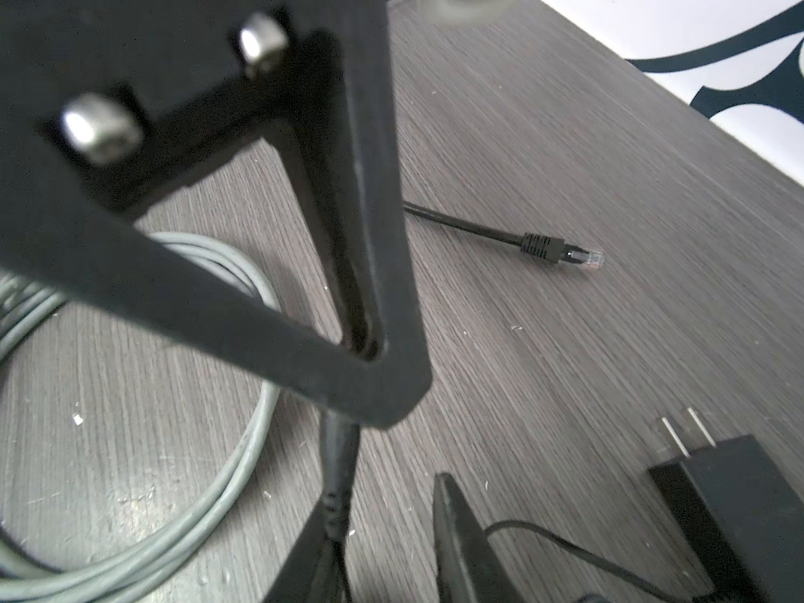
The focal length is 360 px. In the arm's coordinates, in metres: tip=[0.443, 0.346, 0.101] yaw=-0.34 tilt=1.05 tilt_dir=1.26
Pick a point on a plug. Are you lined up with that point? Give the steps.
Plug: pixel (765, 550)
Where the gripper would land, going straight down: (400, 508)
Error right in the image ~ 0.132 m
Error up in the image ~ -0.015 m
Image right, in the arm's axes = (cos(yaw), sin(yaw)) = (cos(-0.34), sin(-0.34)) = (0.943, -0.333)
Image up, in the arm's axes = (-sin(yaw), cos(yaw)) = (0.333, 0.943)
Move = error right * image right + error up * image up = 0.132 * (0.943, -0.333) + (-0.015) * (0.333, 0.943) = (0.119, -0.058) m
Target = tip + move = (0.443, 0.346) + (0.119, -0.058) = (0.562, 0.288) m
Distance to move = sqrt(0.119**2 + (-0.058)**2) = 0.132 m
Lined up (within 0.02 m)? 0.132 >= 0.02, so no
